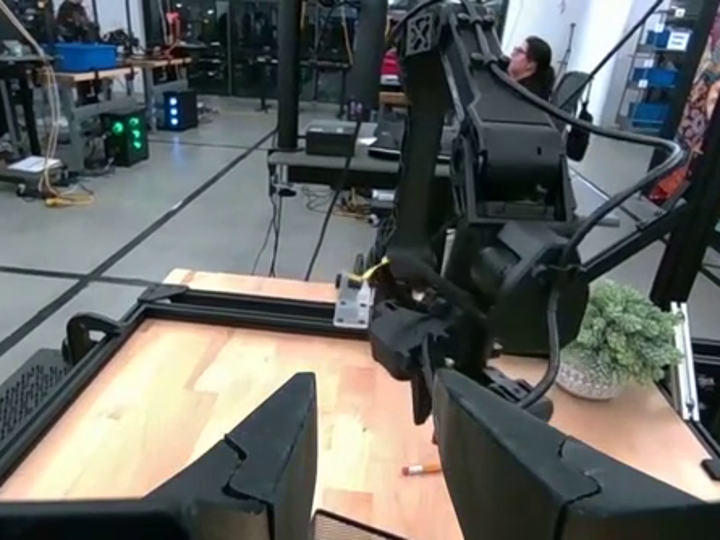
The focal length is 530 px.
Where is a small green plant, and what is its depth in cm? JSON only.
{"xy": [622, 346], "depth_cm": 58.8}
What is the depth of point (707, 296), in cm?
290.3
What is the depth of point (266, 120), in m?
6.231
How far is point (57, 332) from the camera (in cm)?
225.5
